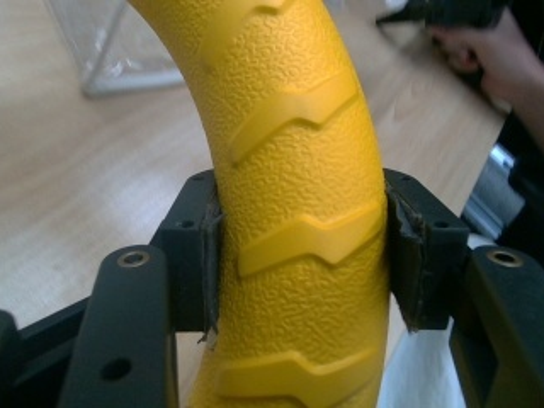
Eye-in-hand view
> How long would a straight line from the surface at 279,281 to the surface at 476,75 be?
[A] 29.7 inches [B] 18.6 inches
[B] 18.6 inches
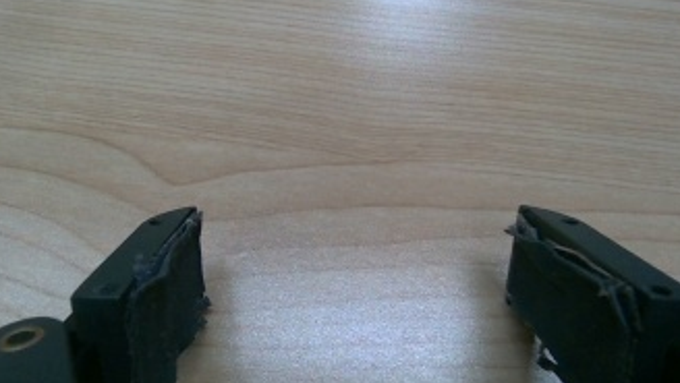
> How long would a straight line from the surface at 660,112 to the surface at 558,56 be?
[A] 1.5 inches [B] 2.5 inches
[A] 1.5 inches
